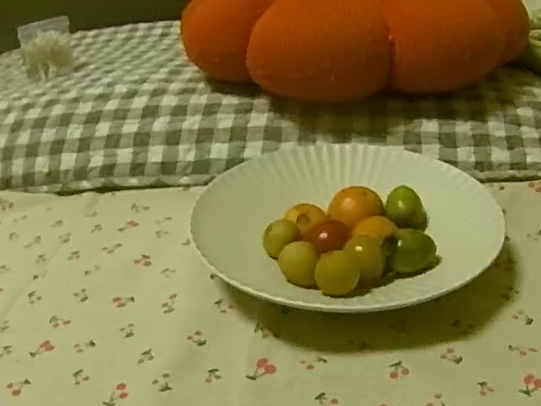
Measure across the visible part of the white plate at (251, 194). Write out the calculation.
True size ≈ 20.7 cm
Edges: (190, 228), (505, 228)
Size in pixels = 505 − 190 = 315 px
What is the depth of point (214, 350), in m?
0.350
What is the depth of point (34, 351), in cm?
36.4
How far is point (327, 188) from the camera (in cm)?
46.3
